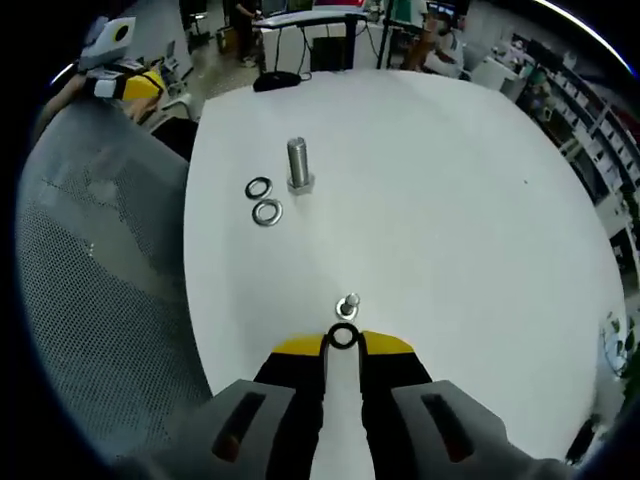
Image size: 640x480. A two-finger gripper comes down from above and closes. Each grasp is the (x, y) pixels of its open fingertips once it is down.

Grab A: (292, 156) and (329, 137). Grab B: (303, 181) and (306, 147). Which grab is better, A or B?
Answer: B

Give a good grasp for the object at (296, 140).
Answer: [[276, 174], [318, 153]]

